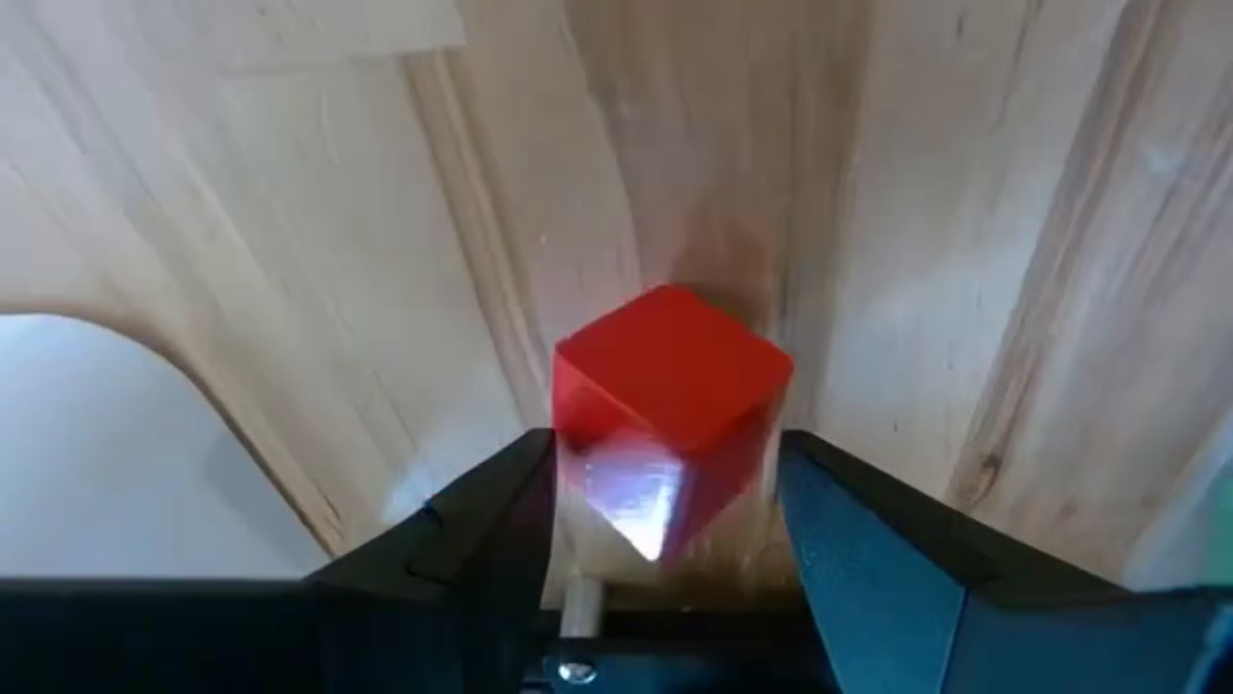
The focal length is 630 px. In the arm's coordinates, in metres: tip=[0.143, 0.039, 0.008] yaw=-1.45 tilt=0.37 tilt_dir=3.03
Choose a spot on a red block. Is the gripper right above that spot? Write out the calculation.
Red block: at (671, 417)
Spot straight below the gripper: (678, 461)
Gap right in the picture ≈ -0.002 m
Gap up in the picture ≈ 0.019 m
Picture right, in the arm's axes = (cos(yaw), sin(yaw)) = (cos(-1.45), sin(-1.45)) = (0.121, -0.993)
Picture up, in the arm's axes = (-sin(yaw), cos(yaw)) = (0.993, 0.121)
Move = gap right * picture right + gap up * picture up = -0.002 * (0.121, -0.993) + 0.019 * (0.993, 0.121) = (0.019, 0.004) m
New position = tip + move = (0.143, 0.039) + (0.019, 0.004) = (0.162, 0.043) m
Length of the move = sqrt(0.019^2 + 0.004^2) = 0.019 m
Lined up (within 0.02 m)? 0.019 < 0.02, so yes
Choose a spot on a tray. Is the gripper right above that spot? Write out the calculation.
Tray: at (116, 444)
Spot straight below the gripper: (678, 461)
Gap right in the picture ≈ -0.115 m
Gap up in the picture ≈ -0.010 m, after correcting for the viewing angle (in raw pixels, the point is above the landing spot)
Picture right, in the arm's axes = (cos(yaw), sin(yaw)) = (cos(-1.45), sin(-1.45)) = (0.121, -0.993)
Picture up, in the arm's axes = (-sin(yaw), cos(yaw)) = (0.993, 0.121)
Move = gap right * picture right + gap up * picture up = -0.115 * (0.121, -0.993) + (-0.010) * (0.993, 0.121) = (-0.024, 0.113) m
New position = tip + move = (0.143, 0.039) + (-0.024, 0.113) = (0.119, 0.152) m
Length of the move = sqrt((-0.024)^2 + 0.113^2) = 0.116 m
Lined up (within 0.02 m)? 0.116 >= 0.02, so no
